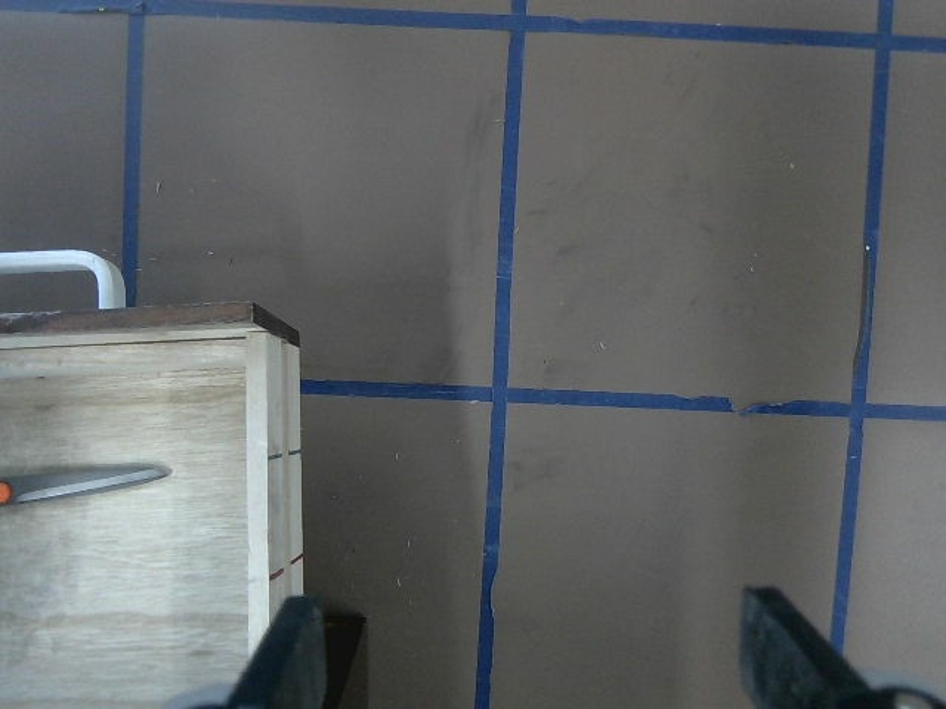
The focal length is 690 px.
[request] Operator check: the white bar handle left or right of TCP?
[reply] left
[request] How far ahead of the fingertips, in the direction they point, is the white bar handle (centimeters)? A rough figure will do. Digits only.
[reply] 17
